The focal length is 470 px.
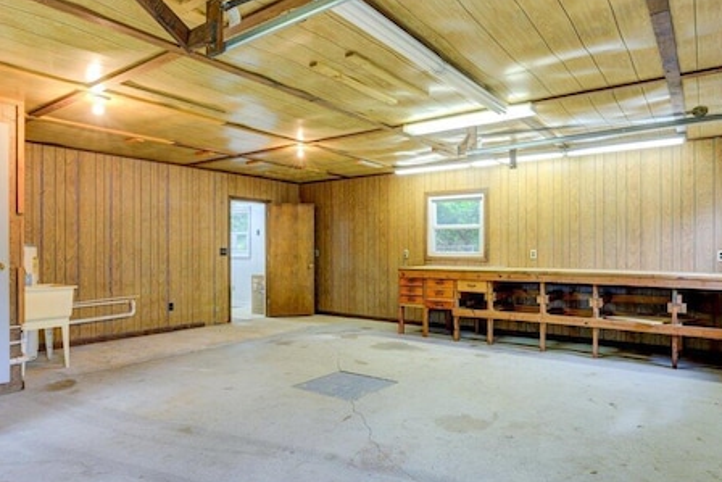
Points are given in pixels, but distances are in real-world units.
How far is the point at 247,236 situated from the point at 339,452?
810cm

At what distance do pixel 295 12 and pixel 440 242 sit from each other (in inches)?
218

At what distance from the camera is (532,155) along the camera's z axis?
20.5 ft

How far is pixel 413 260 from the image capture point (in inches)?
302

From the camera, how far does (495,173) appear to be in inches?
270

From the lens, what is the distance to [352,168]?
756cm

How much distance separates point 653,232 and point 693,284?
122cm

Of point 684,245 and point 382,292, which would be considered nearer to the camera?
point 684,245

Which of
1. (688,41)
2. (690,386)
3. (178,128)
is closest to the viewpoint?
(688,41)

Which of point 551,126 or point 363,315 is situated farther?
point 363,315

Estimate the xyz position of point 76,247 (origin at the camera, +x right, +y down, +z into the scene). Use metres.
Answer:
(-3.58, 0.09, 5.91)

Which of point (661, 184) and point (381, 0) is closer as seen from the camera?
point (381, 0)

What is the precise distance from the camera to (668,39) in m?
2.87

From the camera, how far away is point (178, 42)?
2.69 m

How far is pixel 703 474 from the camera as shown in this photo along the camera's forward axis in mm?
2514

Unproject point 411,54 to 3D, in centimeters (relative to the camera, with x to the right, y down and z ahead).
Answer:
(31, -114, 292)

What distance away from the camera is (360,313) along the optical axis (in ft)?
27.2

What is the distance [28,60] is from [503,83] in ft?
11.3

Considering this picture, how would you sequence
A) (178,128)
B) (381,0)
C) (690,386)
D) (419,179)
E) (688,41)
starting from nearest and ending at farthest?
1. (381,0)
2. (688,41)
3. (690,386)
4. (178,128)
5. (419,179)

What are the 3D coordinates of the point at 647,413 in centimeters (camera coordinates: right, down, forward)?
(210, 127, 345)

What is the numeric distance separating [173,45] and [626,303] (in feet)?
18.3

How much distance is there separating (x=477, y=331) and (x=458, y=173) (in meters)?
2.39

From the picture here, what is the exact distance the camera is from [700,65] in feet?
10.9
